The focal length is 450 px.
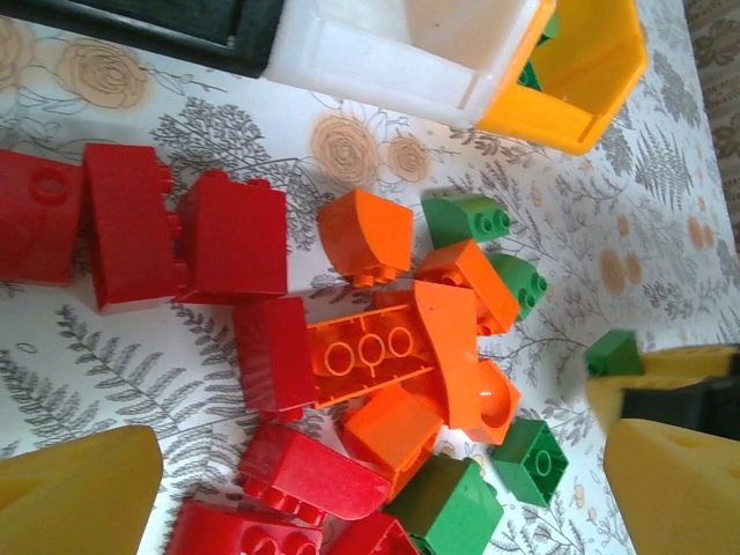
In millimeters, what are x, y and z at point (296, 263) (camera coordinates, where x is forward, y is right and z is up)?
(198, -34, 7)

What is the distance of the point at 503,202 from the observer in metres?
0.297

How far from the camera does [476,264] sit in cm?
22.2

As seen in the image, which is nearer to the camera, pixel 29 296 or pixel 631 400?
pixel 29 296

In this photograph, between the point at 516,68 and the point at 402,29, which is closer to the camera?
the point at 516,68

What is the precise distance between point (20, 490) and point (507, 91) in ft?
0.826

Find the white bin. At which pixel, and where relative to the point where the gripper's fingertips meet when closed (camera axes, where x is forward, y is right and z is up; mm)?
[393,52], offset (102, 7, 133)

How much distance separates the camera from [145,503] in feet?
0.292

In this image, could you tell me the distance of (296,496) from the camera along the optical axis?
0.484 ft

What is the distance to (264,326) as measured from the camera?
0.507 feet

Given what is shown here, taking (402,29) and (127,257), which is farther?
(402,29)

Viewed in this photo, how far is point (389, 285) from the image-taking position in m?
0.227

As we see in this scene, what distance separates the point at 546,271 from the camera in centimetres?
31.3

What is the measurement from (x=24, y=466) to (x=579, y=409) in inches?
12.29

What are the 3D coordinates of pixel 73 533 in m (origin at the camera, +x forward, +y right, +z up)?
(0.069, -0.047, -0.040)

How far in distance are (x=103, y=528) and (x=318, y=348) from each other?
103 millimetres

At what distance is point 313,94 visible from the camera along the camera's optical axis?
8.68 inches

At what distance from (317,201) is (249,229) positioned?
0.062 metres
